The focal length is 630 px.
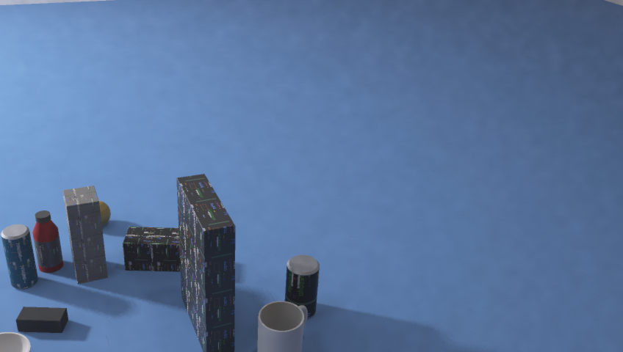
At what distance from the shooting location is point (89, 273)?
53.00 inches

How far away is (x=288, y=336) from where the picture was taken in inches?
44.21

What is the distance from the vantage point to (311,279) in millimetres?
1244

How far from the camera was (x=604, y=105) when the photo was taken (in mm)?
2511

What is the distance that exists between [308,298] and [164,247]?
1.129 feet

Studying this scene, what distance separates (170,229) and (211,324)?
34.4cm

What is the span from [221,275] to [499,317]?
62.2 centimetres

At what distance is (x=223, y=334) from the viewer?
116.4 cm

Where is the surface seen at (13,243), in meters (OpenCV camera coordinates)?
(-0.597, 0.136, 1.261)

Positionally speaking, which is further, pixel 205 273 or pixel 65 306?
pixel 65 306

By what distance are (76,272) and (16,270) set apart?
0.377 ft

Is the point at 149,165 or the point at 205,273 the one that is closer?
the point at 205,273

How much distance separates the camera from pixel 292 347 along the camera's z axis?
3.744 feet

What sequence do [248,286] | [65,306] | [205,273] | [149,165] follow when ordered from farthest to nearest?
[149,165] → [248,286] → [65,306] → [205,273]

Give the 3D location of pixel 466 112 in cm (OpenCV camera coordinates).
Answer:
(58.0, -23.7, 234.9)

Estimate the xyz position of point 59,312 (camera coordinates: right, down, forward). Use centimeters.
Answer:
(-49.1, 26.5, 122.3)

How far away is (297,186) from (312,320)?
555 mm

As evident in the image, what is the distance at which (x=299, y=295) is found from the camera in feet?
4.130

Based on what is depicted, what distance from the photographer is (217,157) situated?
1903 millimetres

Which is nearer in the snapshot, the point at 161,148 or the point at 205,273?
the point at 205,273

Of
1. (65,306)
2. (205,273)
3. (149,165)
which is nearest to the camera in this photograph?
(205,273)

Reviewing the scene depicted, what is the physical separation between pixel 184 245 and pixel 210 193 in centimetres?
13.5

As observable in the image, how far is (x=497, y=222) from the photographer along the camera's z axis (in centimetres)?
167.7
